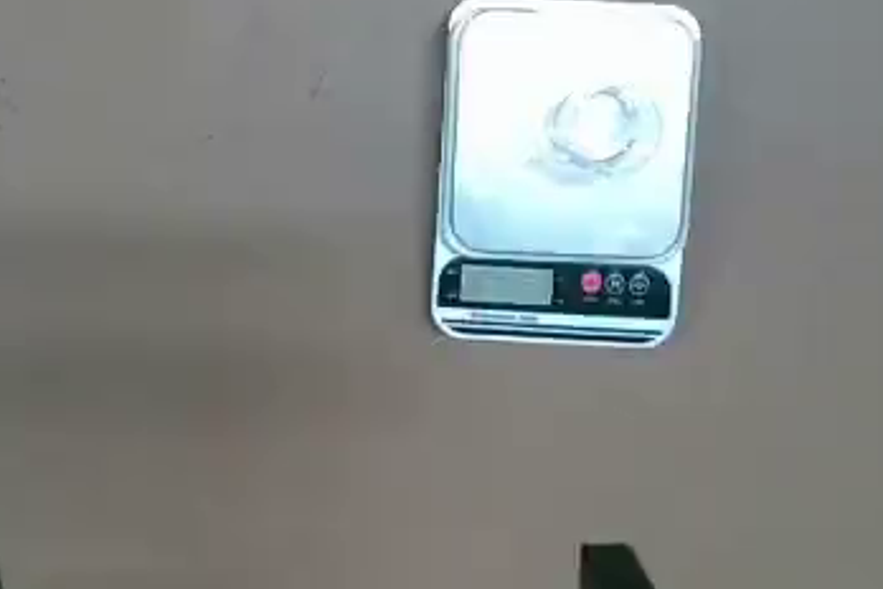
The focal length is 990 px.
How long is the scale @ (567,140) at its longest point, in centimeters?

About 20.1 cm.

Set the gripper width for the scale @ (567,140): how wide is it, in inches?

About 5.6 in.

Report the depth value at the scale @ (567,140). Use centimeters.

About 56.9 cm.

